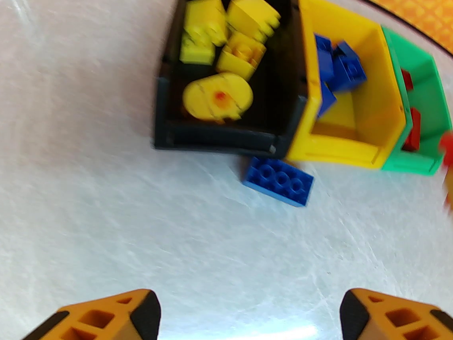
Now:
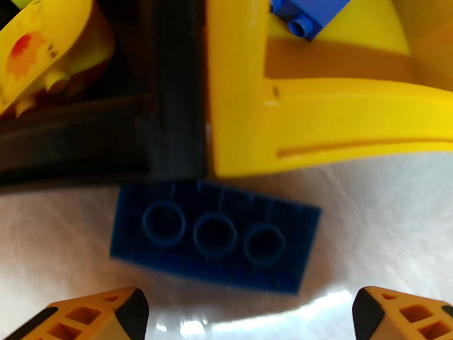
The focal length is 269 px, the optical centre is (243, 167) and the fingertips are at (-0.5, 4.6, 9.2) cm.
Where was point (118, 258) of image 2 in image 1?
[249, 182]
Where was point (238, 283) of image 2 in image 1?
[286, 197]
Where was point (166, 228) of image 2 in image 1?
[266, 174]
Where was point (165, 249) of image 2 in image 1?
[266, 181]
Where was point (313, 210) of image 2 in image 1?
[312, 177]
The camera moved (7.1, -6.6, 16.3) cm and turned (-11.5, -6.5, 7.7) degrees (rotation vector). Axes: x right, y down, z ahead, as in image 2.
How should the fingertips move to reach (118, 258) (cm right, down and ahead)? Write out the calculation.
Same point in image 1: (249, 182)
Lens distortion: too large to triangulate
Depth ≈ 7.4 cm
Right of the camera ≈ -4.0 cm
Down from the camera ≈ 2.9 cm
From the fingertips = (right, down, depth) - fingertips = (-4.0, 2.9, 7.4) - (-0.5, 4.6, 9.2) = (-3.5, -1.7, -1.8) cm
Would the fingertips close on that exact spot? no
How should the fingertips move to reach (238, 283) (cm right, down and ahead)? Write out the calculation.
Same point in image 1: (286, 197)
Lens distortion: small
Corrected for the turn = (286, 197) rotated by (11.5, 6.5, -7.7) degrees = (318, 135)
Disparity in y = 135 - 283 = -148 px
Pixels from centre = 135 - 167 = -32 px
Depth = (focal length * move down - pixels from centre * move ahead) / disparity = (269 * (-6.6) - (-32) * 16.3) / (-148) = (-1775.4 - (-521.6)) / (-148) = -1253.8 / (-148) = 8.5 cm
Right of the camera ≈ -0.2 cm
Down from the camera ≈ 3.9 cm
From the fingertips = (right, down, depth) - fingertips = (-0.2, 3.9, 8.5) - (-0.5, 4.6, 9.2) = (0.3, -0.7, -0.7) cm
Would the fingertips close on that exact spot? yes
